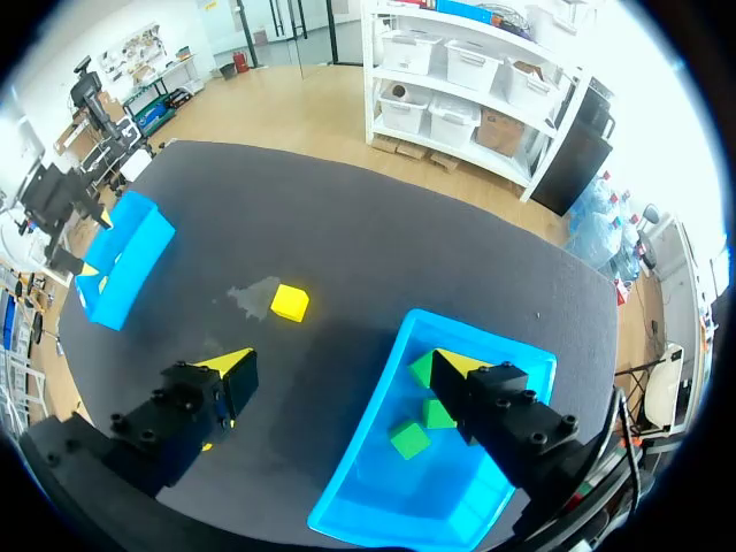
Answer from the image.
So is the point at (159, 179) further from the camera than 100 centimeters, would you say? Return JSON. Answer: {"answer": false}
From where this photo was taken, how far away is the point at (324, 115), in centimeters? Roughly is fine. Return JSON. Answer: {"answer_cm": 170}
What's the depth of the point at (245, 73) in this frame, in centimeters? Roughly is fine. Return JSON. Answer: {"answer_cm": 263}
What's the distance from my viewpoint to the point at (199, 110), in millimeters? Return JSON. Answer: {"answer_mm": 2127}
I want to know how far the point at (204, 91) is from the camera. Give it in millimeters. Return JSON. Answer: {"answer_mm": 2538}
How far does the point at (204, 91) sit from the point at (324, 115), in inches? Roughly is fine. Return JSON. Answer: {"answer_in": 110}
